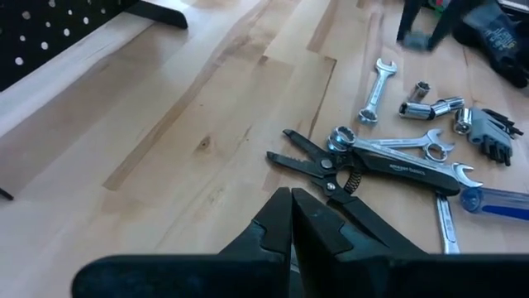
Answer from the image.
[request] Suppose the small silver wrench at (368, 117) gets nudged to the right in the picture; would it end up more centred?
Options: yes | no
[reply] no
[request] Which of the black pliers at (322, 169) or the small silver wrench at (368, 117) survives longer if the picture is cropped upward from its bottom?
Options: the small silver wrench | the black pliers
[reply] the small silver wrench
